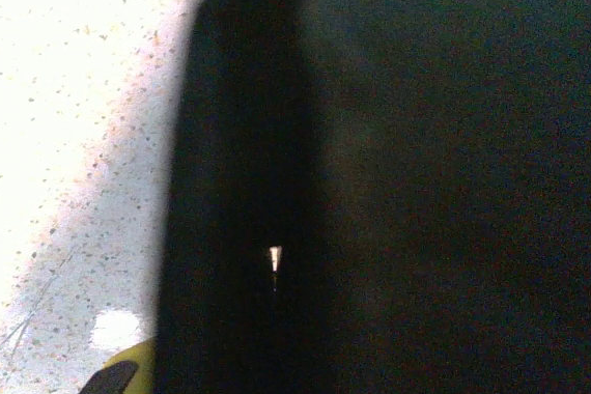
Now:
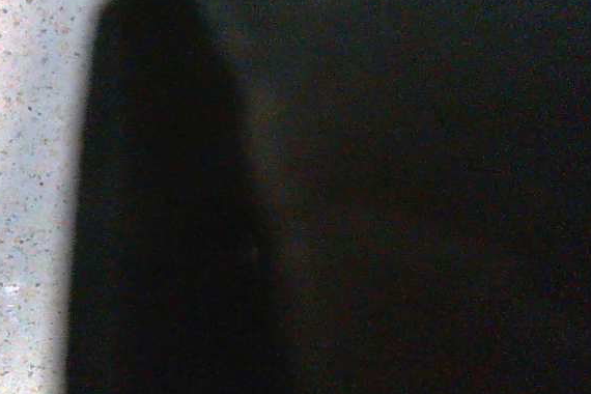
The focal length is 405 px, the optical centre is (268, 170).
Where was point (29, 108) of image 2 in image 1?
[147, 138]
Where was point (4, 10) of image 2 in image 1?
[151, 55]
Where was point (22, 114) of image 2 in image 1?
[140, 142]
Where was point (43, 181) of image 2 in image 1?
[140, 205]
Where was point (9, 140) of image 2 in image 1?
[123, 163]
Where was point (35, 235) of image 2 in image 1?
[120, 255]
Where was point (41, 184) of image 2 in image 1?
[139, 207]
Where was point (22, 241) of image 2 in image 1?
[107, 258]
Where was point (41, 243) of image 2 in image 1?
[123, 263]
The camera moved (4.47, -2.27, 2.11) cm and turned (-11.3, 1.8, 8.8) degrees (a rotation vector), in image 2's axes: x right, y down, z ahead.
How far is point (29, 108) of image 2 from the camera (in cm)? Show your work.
Match in image 1: (147, 138)
Lens distortion: small
With the camera's turn undone = (147, 138) rotated by (11.3, -1.8, -8.8) degrees = (119, 76)
Shift in x = 119 − 29 = 90 px
Pixels from centre = 119 − 268 = -149 px
Depth = (focal length × move right − pixels from centre × move ahead) ÷ shift = (405 × 4.47 − (-149) × 2.11) ÷ 90 = (1810.35 − (-314.39)) ÷ 90 = 2124.74 ÷ 90 = 23.6 cm
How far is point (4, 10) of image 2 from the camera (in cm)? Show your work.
Match in image 1: (151, 55)
Lens distortion: small
With the camera's turn undone = (151, 55) rotated by (11.3, -1.8, -8.8) degrees = (103, -16)
Shift in x = 103 − 4 = 99 px
Pixels from centre = 103 − 268 = -165 px
Depth = (focal length × move right − pixels from centre × move ahead) ÷ shift = (405 × 4.47 − (-165) × 2.11) ÷ 99 = (1810.35 − (-348.15)) ÷ 99 = 2158.5 ÷ 99 = 21.8 cm
